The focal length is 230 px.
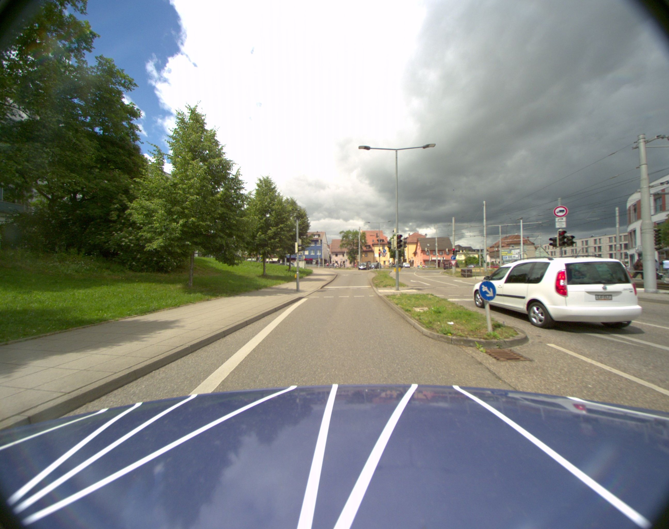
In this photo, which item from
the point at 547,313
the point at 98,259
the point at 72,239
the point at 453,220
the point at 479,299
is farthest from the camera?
the point at 453,220

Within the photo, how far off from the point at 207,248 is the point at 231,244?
1.42 metres

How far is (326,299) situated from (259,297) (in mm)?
3451

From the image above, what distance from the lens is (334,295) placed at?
1316cm

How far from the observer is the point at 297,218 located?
29.3 metres

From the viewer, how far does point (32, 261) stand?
11.7 meters

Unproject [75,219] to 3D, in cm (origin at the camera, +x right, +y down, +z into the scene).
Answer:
(-1835, -337, 1657)

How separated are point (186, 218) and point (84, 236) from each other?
10960 millimetres

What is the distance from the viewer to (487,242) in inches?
1372

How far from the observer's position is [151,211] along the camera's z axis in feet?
32.5

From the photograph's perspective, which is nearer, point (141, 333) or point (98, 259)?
point (141, 333)

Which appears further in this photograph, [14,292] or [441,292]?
[441,292]

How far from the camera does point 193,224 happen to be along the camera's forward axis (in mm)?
10078

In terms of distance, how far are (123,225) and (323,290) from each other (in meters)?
13.1

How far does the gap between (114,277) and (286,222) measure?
1143 centimetres

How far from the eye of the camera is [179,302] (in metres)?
8.86

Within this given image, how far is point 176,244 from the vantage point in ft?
33.5

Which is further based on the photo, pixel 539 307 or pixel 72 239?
pixel 72 239

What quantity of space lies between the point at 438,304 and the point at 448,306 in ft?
1.49

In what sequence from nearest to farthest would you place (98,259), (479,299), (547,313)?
(479,299) → (547,313) → (98,259)

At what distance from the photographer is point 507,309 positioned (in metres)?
6.44

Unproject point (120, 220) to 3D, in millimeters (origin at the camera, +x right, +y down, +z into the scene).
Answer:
(-13213, -2846, 14434)

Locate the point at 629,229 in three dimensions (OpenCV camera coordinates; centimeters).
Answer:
(4815, -610, 3852)
